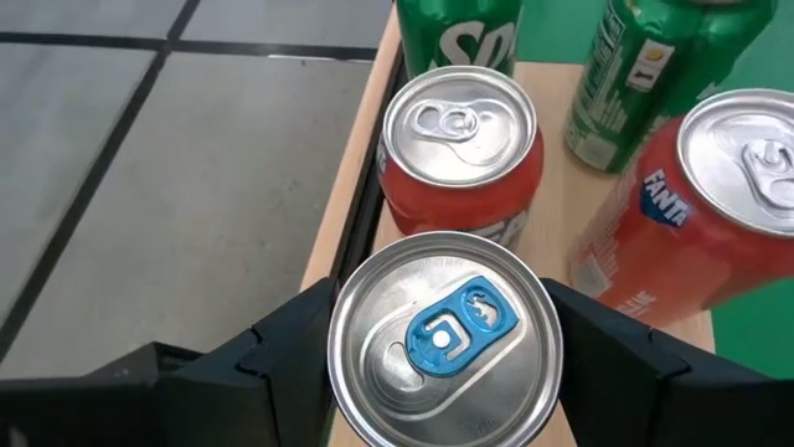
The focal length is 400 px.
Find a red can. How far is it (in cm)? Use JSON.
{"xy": [462, 140], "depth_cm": 14.6}
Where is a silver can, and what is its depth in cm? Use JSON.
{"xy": [444, 337], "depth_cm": 9.7}
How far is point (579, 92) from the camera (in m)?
0.25
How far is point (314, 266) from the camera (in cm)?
29.6
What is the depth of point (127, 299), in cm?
127.0
